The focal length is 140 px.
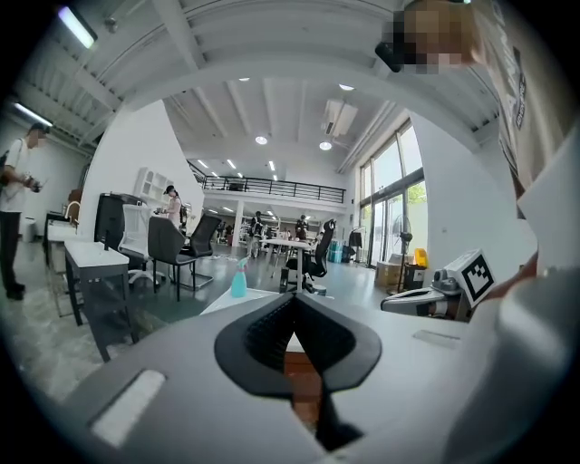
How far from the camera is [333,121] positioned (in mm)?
3630

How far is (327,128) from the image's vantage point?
384.4 cm

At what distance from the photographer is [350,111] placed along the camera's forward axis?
11.014 feet

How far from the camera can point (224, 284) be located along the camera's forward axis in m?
1.786

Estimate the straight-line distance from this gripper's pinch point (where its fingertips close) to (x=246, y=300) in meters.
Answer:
0.624

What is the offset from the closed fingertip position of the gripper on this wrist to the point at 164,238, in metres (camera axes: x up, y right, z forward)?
(-0.028, -1.138, 0.846)

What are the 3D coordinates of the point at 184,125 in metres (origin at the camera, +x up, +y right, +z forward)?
(4.970, -5.107, 4.543)

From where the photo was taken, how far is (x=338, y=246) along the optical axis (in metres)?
5.289

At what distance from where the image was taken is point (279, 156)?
6397 millimetres

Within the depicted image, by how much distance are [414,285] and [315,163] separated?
633.9 centimetres

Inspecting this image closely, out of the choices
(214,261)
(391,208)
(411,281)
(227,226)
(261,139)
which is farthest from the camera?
(227,226)

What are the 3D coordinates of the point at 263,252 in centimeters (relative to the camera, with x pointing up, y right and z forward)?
(-93.2, -116.8, 549.0)

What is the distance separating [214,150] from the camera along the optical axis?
20.294 feet

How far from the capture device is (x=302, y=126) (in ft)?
16.902

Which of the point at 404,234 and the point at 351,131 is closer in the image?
the point at 404,234

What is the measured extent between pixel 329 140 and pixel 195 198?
19.820ft

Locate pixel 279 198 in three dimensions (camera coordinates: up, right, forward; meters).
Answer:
(1.383, -0.547, 6.023)

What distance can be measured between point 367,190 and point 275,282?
498.0cm

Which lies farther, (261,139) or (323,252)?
(261,139)

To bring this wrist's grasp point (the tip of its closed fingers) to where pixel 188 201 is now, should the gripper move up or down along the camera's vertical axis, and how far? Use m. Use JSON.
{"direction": "up", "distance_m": 0.923}

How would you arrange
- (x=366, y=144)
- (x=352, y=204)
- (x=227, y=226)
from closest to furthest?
(x=366, y=144) < (x=352, y=204) < (x=227, y=226)

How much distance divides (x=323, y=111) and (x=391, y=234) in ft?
16.559

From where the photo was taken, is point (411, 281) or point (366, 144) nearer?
point (411, 281)

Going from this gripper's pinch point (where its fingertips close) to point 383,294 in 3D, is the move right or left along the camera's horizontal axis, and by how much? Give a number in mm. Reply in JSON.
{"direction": "right", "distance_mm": 1566}

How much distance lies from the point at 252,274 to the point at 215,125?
681.0cm

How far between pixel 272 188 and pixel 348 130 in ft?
13.867

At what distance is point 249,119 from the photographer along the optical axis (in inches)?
197.86
